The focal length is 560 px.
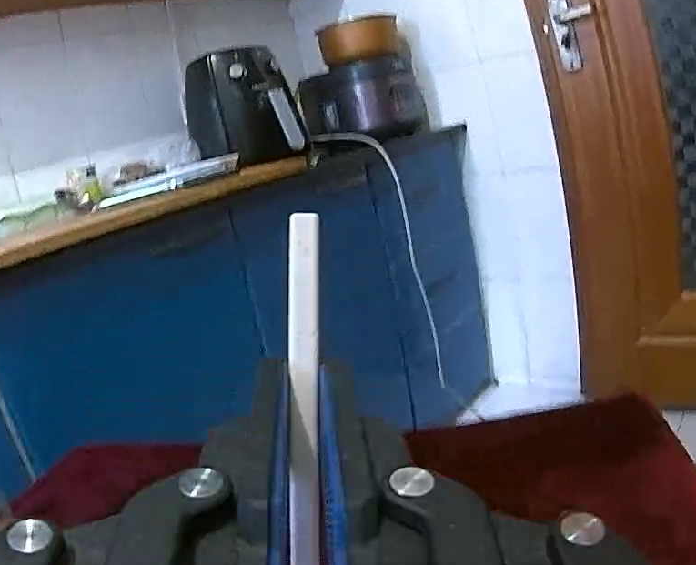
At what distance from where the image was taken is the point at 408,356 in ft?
4.33

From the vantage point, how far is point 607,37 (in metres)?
1.03

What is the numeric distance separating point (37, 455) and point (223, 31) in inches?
49.48

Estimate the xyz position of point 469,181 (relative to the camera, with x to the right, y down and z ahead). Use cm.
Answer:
(33.4, -27.1, 148.9)

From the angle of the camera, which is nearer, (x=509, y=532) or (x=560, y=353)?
(x=509, y=532)

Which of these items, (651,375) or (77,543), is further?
(651,375)

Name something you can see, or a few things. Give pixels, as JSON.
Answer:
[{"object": "white plastic utensil handle", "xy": [302, 301]}]

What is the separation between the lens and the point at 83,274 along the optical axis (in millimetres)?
737

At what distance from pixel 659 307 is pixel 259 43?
133.7 cm

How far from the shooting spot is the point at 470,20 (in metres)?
1.30

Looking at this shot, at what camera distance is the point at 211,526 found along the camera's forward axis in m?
0.07

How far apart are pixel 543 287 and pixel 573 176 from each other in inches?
13.90

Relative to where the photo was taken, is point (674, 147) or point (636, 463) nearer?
point (636, 463)

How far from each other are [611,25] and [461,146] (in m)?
0.55

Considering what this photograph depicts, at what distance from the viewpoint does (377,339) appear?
4.059ft

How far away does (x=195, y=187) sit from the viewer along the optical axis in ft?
2.84

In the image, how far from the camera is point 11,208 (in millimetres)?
988

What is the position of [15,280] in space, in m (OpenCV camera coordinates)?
(-0.448, 0.005, 0.663)
